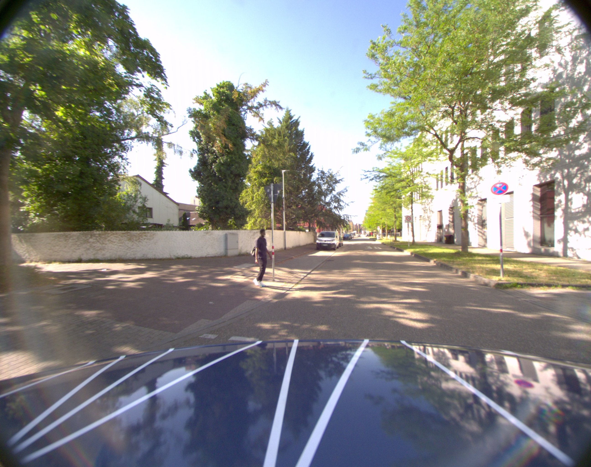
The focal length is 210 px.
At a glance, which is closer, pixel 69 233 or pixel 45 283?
pixel 45 283

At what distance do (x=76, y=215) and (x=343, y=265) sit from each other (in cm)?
1460

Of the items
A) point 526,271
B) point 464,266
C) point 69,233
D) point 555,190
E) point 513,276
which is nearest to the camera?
point 513,276

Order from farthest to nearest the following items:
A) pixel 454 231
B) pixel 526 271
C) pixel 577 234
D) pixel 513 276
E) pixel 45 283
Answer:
pixel 454 231
pixel 577 234
pixel 526 271
pixel 513 276
pixel 45 283

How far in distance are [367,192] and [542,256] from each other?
141ft

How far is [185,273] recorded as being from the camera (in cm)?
825

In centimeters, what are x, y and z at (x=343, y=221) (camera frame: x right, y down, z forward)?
(665, -209, 2952)

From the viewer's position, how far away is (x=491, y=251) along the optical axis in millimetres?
15499

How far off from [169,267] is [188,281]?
11.6ft

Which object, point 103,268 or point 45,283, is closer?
point 45,283

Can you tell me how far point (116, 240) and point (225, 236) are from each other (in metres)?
5.36

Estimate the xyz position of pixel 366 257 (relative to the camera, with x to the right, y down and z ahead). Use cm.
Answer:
(486, 152, 1441)

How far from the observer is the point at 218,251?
1273 cm

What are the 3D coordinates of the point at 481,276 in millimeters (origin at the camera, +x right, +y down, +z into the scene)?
(6631, 1442, 7444)

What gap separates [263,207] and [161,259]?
11542 millimetres

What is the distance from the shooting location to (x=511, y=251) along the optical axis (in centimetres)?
1497

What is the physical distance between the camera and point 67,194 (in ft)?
35.1

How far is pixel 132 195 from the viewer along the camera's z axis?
23.1m

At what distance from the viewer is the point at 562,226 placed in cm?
1088

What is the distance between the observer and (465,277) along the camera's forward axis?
7439 millimetres

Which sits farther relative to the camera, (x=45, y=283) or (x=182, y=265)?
(x=182, y=265)

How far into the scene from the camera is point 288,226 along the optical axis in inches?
1003

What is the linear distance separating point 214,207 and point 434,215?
96.1 ft
